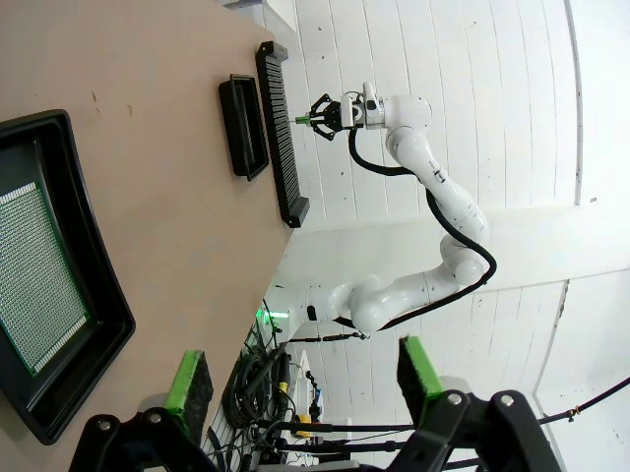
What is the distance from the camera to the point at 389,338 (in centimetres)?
237.8

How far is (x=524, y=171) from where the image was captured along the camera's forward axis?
1.85 meters

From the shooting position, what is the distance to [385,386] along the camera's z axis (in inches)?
99.98

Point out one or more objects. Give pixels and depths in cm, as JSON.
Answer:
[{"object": "tray", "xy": [103, 296], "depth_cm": 25.0}, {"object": "board", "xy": [34, 276], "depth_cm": 19.3}]

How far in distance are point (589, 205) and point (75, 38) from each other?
8.276ft

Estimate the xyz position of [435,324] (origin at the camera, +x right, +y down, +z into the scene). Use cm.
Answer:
(83.0, 56.9, 227.9)

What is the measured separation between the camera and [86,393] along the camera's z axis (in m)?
0.20

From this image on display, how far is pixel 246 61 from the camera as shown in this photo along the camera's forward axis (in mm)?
688

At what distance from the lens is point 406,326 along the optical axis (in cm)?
232.5

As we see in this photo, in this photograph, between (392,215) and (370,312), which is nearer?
(370,312)

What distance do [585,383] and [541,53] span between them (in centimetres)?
269.4

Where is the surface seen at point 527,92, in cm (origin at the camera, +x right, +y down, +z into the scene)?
(124.8, -86.2, 169.0)

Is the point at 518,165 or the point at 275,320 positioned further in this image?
the point at 518,165

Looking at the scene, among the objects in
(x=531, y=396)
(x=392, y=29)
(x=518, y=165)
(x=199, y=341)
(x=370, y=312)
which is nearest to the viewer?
(x=199, y=341)

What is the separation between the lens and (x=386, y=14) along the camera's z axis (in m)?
1.67

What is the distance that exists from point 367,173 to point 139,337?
180.8cm

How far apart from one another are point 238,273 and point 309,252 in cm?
157.7

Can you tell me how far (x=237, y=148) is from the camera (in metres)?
0.57
